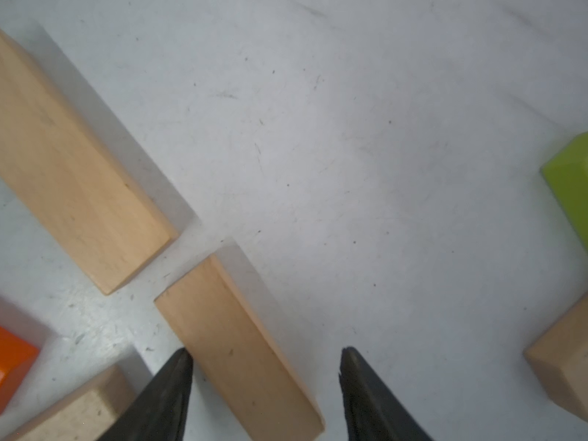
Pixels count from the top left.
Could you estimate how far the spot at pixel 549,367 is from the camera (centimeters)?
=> 12.1 cm
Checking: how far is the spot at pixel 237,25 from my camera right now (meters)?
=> 0.101 m
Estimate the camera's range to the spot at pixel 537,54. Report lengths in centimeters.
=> 13.3 cm
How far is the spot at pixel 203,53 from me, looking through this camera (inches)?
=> 3.8 in
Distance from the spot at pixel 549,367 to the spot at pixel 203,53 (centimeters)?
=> 19.3 cm
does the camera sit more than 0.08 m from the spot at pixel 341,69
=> Yes
